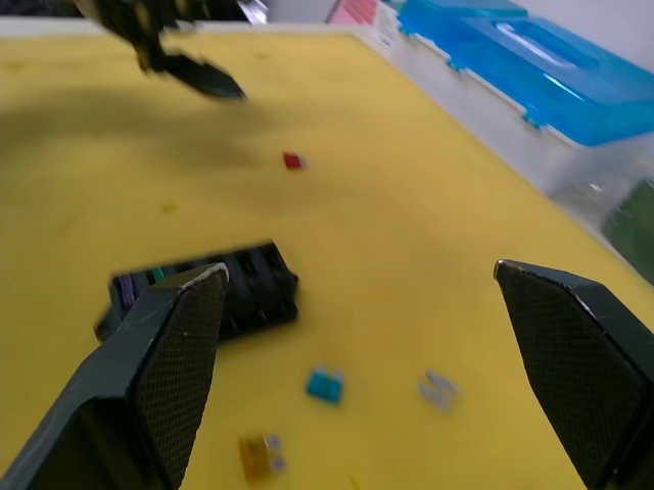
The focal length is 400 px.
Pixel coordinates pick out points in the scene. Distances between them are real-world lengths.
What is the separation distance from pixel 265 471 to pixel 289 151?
0.858 ft

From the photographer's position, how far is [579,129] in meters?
0.404

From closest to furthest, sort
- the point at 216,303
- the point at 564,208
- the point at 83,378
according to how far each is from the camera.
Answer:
the point at 83,378 → the point at 216,303 → the point at 564,208

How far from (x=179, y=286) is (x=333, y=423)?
0.493ft

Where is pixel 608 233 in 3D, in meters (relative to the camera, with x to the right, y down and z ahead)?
(0.285, -0.010, 0.401)

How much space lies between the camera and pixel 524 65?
1.440 feet

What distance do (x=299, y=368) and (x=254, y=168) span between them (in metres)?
0.181

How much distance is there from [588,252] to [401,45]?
0.379 meters

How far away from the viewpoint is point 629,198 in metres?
0.393

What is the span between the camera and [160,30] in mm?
292

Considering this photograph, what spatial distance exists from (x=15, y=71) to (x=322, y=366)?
0.388 m

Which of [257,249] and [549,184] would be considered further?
[549,184]

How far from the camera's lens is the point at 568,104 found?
40.9cm

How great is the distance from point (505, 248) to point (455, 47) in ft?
0.996

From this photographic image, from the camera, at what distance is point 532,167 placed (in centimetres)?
44.3

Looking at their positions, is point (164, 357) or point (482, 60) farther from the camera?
point (482, 60)

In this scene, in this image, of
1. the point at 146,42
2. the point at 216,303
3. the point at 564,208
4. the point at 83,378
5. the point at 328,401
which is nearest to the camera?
the point at 83,378

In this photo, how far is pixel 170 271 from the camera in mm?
209

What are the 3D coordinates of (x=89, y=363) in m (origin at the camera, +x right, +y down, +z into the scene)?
(-0.037, 0.019, 0.061)

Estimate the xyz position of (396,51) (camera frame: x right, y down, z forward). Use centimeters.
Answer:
(9.9, -27.5, 57.0)

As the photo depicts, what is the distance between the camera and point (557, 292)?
7.7 centimetres

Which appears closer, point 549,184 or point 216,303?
point 216,303

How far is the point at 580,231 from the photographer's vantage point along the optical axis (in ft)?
1.236
